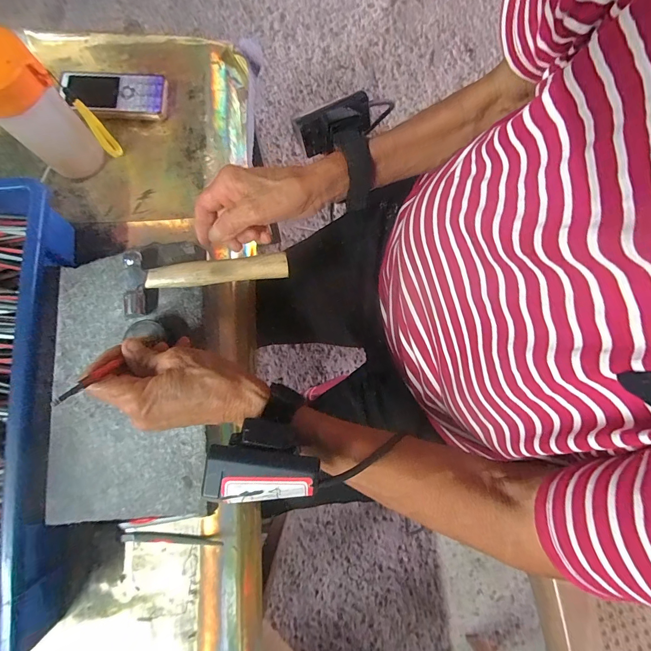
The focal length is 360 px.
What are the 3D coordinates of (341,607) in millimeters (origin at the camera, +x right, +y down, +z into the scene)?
(35, 626, 794)

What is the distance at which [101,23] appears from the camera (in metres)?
1.116

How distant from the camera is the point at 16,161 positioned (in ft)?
1.403

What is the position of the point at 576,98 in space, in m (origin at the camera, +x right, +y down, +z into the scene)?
(0.121, -0.109, 0.172)

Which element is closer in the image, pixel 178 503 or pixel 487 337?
pixel 487 337

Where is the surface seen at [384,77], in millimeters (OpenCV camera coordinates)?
(182, -759, 1095)

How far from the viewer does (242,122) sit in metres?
0.466

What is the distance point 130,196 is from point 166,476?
316 millimetres

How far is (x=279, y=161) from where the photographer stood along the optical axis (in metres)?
1.056

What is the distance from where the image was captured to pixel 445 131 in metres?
0.312

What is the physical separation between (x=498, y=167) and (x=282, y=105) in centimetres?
104.3

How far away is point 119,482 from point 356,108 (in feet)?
1.256

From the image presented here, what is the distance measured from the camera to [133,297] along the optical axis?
319 millimetres

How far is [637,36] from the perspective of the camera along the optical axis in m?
0.144

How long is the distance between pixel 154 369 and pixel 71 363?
0.124m

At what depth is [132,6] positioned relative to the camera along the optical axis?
1.127 meters

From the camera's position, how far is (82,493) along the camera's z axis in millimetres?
299

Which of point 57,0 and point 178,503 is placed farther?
point 57,0

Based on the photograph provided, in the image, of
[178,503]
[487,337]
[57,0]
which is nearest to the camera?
[487,337]

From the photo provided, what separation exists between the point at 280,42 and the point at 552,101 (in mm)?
1228

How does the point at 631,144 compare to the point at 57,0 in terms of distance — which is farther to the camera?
the point at 57,0

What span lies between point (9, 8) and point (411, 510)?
177.9 centimetres

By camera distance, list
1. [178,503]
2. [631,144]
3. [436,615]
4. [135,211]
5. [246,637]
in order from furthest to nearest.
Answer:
[436,615] > [135,211] > [246,637] > [178,503] > [631,144]
